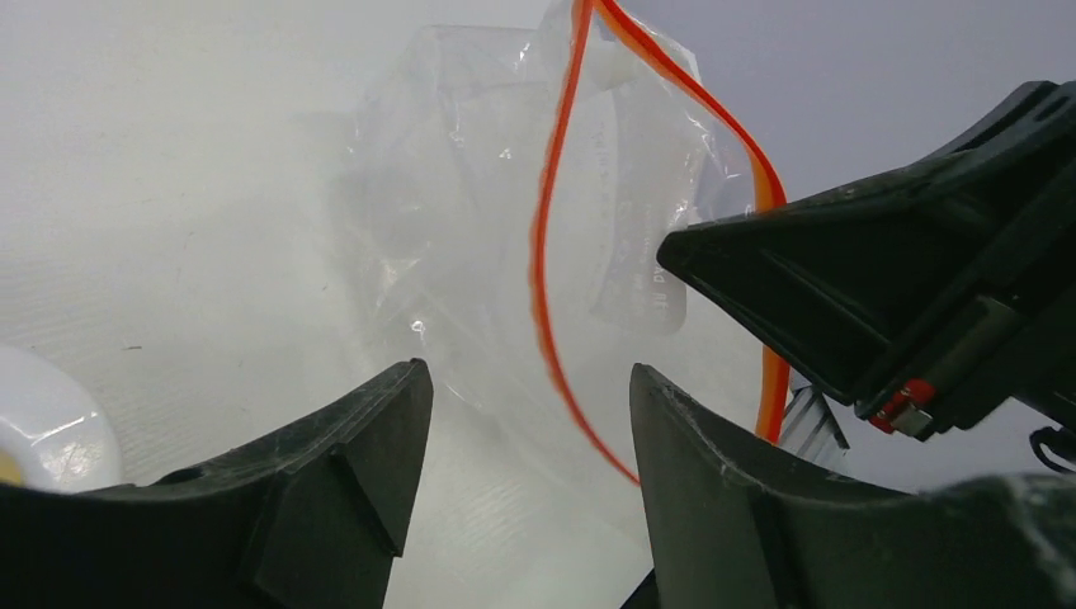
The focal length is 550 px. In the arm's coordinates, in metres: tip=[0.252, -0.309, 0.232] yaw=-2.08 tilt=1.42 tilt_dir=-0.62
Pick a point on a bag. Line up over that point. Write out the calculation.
Bag: pixel (470, 216)
Spot straight below the gripper: (298, 487)
Gap right in the image ≈ 0.088 m
Gap up in the image ≈ 0.229 m
Image right, in the arm's axes = (cos(yaw), sin(yaw)) = (cos(-2.08), sin(-2.08)) = (-0.487, -0.873)
Image up, in the arm's axes = (-sin(yaw), cos(yaw)) = (0.873, -0.487)
Move = gap right × image right + gap up × image up = 0.088 × (-0.487, -0.873) + 0.229 × (0.873, -0.487) = (0.157, -0.188) m
New position = tip + move = (0.252, -0.309) + (0.157, -0.188) = (0.409, -0.497) m
Length of the move = √(0.157² + (-0.188)²) = 0.245 m
Lined up already (within 0.02 m)? 0.245 ≥ 0.02, so no
